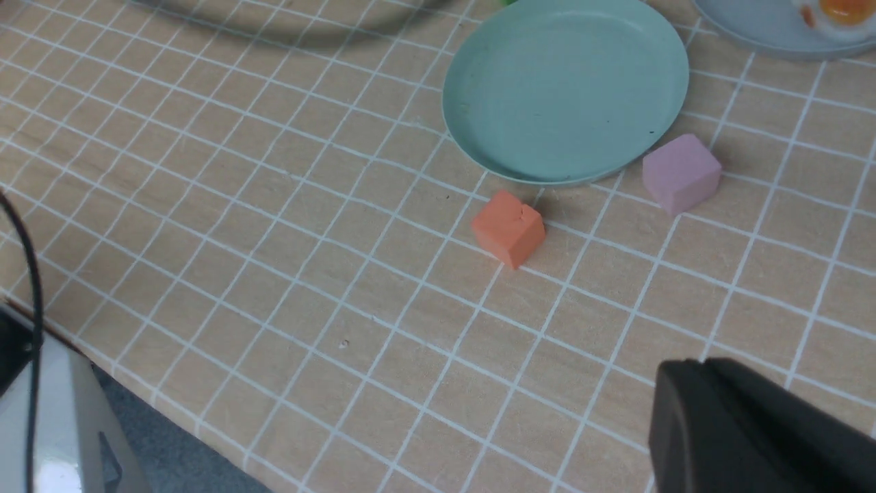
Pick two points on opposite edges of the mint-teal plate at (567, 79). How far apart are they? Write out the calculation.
Actual span ≈ 18.6 cm
Edge pixels: (443, 92), (686, 92)
Span in pixels = 686 - 443 = 243 px
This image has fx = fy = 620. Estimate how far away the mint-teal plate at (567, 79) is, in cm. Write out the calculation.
Depth = focal length × actual span / span in pixels = 620 × 18.6 / 243 = 47.5 cm
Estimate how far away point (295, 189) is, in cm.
52.4
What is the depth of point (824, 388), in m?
0.364
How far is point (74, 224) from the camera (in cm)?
56.8
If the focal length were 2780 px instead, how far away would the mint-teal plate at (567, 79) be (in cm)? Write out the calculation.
Depth = focal length × actual span / span in pixels = 2780 × 18.6 / 243 = 212.8 cm
